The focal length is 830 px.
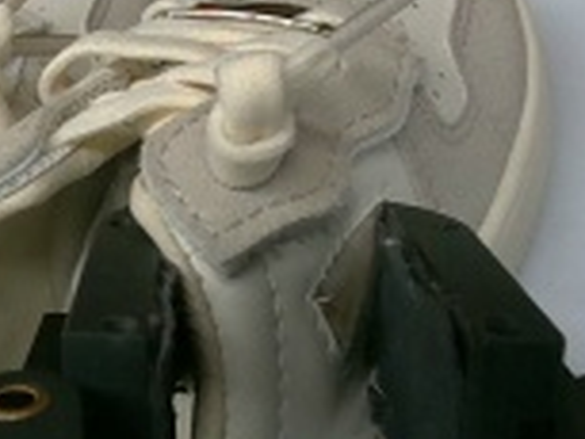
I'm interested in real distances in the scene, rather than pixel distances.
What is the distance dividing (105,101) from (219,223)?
3.1 centimetres

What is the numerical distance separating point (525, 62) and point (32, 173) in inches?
3.36

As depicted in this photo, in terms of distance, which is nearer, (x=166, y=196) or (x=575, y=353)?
(x=166, y=196)

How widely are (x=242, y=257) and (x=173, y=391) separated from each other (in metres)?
0.02

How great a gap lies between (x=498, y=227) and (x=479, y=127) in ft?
0.05

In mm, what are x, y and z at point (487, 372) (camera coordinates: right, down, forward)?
(16, 12, 70)

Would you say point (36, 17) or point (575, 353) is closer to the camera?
point (575, 353)

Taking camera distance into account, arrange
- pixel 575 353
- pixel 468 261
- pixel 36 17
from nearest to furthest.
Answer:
pixel 468 261 < pixel 575 353 < pixel 36 17

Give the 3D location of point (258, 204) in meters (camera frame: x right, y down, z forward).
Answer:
(-0.004, -0.002, 0.089)

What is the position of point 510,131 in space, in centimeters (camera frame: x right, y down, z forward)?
(3.4, -1.4, 13.5)

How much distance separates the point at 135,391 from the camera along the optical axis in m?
0.07

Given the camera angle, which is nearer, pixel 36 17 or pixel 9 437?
pixel 9 437

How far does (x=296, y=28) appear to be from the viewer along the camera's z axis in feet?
0.41

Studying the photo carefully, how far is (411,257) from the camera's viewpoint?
0.09 m

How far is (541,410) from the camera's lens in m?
0.07

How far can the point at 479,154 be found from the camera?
128 millimetres

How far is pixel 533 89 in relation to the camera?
0.463 feet

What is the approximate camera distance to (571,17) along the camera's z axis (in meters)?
0.18

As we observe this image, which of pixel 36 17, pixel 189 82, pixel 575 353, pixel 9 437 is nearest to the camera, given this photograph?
pixel 9 437

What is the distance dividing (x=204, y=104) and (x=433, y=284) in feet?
0.12

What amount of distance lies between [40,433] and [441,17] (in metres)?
0.10

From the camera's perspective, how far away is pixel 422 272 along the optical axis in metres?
0.08

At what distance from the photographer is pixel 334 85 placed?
0.366 ft
